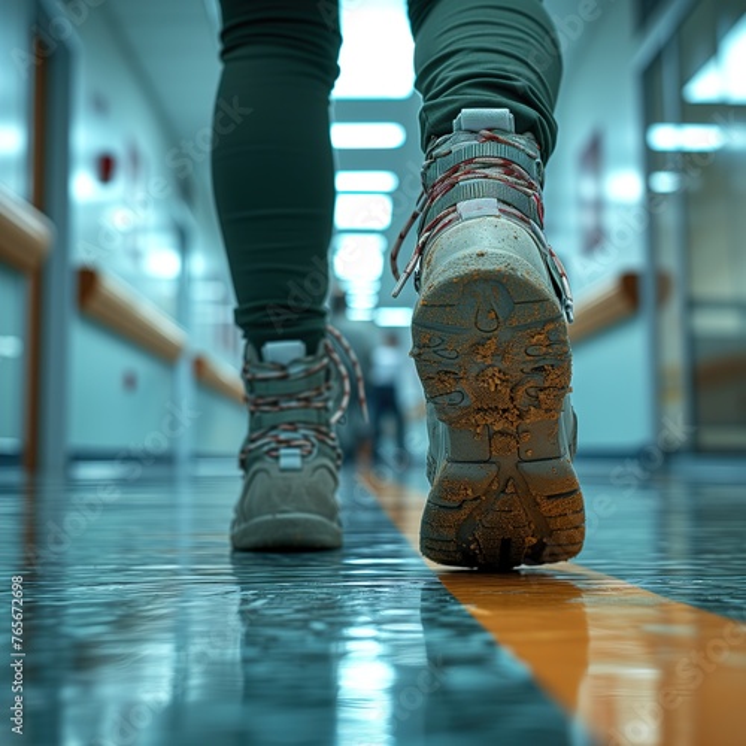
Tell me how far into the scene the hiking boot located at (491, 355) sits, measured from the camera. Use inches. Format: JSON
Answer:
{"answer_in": 42.1}
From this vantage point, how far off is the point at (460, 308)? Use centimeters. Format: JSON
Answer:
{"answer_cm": 105.8}
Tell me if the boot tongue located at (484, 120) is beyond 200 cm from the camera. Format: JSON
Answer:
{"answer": false}
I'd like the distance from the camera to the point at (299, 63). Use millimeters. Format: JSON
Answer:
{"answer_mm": 1389}
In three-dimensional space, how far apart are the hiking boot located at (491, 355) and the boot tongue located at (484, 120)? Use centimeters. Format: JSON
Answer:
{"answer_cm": 18.4}
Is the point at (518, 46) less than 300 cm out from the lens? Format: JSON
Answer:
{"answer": true}
